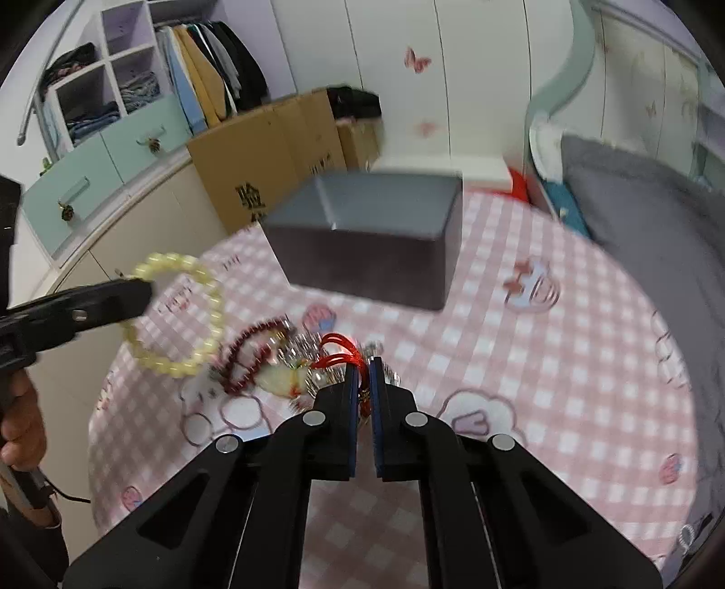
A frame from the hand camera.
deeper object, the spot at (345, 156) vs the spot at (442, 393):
the spot at (345, 156)
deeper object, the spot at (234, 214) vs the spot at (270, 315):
the spot at (234, 214)
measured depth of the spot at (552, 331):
0.163 meters
